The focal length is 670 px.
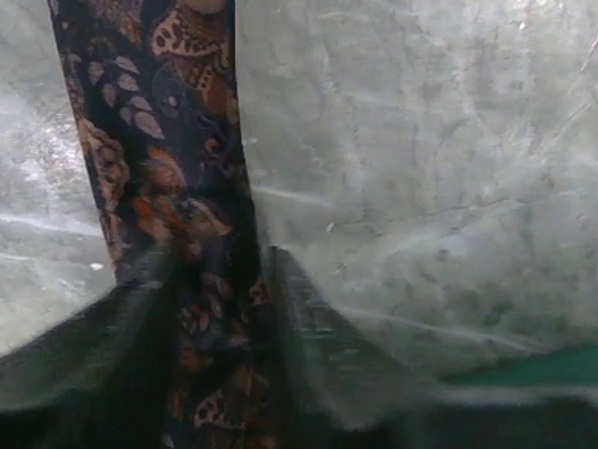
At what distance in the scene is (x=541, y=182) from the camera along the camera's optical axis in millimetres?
155

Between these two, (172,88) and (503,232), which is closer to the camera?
(172,88)

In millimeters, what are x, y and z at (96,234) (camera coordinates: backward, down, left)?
(-157, 2, 49)

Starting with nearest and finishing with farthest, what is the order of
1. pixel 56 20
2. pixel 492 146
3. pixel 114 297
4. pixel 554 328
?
1. pixel 114 297
2. pixel 56 20
3. pixel 492 146
4. pixel 554 328

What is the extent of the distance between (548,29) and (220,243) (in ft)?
0.269

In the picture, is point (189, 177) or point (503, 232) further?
point (503, 232)

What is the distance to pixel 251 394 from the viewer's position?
0.157 meters

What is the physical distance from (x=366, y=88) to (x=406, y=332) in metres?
0.069

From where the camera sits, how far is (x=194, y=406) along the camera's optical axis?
155mm

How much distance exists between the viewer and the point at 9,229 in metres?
0.155

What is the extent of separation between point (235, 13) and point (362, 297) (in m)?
0.078

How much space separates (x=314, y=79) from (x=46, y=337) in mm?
77

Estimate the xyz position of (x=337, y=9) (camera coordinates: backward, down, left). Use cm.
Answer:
(-13.2, -4.3, -0.8)

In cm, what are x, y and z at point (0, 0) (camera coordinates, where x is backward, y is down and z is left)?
(-12.7, -4.5, 6.0)

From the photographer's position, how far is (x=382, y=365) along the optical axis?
8.6cm

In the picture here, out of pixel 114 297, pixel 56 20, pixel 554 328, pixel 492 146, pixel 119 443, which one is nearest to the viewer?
pixel 119 443

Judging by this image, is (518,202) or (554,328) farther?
(554,328)

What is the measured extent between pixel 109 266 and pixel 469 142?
90mm

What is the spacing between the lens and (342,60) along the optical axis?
13.7 centimetres

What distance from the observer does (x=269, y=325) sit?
0.517ft

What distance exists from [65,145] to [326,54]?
61 millimetres

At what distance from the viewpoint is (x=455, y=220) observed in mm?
160

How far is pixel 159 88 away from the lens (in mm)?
131
